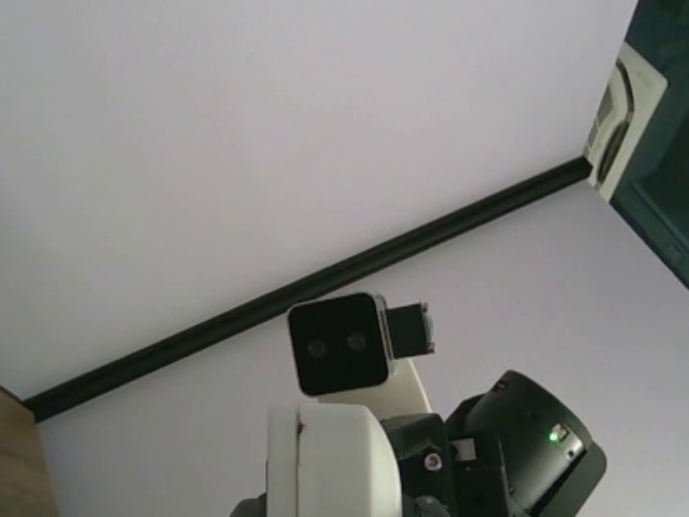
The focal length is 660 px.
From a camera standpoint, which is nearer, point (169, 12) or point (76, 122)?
point (169, 12)

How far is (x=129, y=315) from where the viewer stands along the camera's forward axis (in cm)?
87.0

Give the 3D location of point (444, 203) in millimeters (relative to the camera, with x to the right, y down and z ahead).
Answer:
(152, -84, 1015)

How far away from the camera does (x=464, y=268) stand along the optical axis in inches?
40.17

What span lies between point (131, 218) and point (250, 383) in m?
0.321

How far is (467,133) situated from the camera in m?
0.905

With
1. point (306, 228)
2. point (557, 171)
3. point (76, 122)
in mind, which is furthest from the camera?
point (557, 171)

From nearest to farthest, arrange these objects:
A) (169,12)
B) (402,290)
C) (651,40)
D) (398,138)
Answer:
(169,12), (398,138), (402,290), (651,40)

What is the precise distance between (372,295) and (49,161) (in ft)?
1.534

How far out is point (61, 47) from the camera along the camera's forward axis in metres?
0.546

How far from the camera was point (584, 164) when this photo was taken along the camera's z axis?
109.1 centimetres

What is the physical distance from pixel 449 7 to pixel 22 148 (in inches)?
17.90

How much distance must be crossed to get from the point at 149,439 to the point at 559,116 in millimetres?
752

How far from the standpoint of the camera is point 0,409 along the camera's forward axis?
78.2 centimetres

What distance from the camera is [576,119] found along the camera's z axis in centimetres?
100.3

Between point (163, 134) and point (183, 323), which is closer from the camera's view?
point (163, 134)

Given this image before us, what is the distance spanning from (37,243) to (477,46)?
0.545 meters

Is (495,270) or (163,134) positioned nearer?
(163,134)

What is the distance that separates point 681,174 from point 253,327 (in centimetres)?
261.4

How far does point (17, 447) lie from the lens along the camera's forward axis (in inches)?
30.47

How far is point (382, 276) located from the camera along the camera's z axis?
3.348ft

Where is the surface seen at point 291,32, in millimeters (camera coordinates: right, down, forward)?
(-51, -217, 645)

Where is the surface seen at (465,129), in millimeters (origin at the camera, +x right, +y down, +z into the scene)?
(163, -172, 897)
